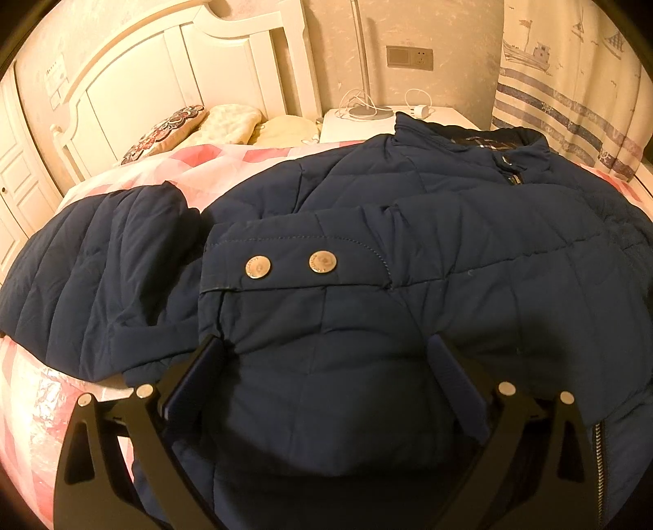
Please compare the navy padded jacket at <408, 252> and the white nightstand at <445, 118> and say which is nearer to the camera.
the navy padded jacket
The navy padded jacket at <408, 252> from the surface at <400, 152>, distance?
approximately 12.1 cm
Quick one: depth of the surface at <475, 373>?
approximately 7.0 cm
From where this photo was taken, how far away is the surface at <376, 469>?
approximately 6.7 cm
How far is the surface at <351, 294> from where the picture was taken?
approximately 10.7 cm
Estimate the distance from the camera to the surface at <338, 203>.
approximately 16.7 cm
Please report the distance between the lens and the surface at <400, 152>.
approximately 19.1 cm
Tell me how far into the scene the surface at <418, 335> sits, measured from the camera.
approximately 10.2 cm
